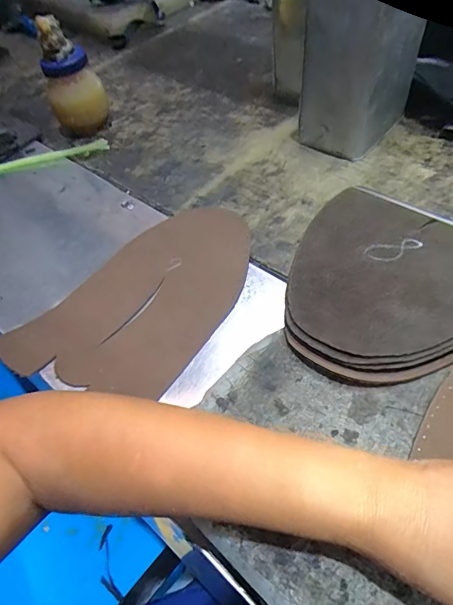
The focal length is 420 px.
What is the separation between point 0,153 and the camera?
621mm

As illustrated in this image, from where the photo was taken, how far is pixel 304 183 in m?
0.570

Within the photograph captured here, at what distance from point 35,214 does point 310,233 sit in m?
0.386

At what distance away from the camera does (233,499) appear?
203 millimetres

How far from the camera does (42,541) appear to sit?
1054mm

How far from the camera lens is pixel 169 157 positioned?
644mm

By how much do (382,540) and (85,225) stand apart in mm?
478

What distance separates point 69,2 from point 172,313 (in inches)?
39.93

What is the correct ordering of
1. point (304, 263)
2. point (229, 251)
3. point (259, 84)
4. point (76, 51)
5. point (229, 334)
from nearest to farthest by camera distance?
point (304, 263) → point (229, 334) → point (229, 251) → point (76, 51) → point (259, 84)

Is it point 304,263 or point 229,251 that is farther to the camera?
point 229,251

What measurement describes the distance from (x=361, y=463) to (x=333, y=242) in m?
0.193

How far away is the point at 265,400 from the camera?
295 millimetres

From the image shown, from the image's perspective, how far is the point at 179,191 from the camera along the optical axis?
1.913 feet

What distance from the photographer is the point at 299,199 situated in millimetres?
553

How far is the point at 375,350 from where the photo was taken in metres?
0.292

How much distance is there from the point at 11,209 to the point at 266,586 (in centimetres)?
57.8

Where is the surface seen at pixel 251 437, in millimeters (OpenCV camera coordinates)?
(13, 69, 215)

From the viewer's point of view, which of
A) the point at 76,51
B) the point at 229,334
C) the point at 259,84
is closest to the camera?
the point at 229,334

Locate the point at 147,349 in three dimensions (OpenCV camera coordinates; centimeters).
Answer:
(-8.0, 4.7, 42.6)

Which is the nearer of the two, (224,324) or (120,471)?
(120,471)

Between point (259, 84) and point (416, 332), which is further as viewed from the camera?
point (259, 84)

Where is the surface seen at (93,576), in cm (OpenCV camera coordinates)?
(-33.4, 68.8, 105.6)

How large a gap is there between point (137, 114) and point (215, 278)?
1.361ft
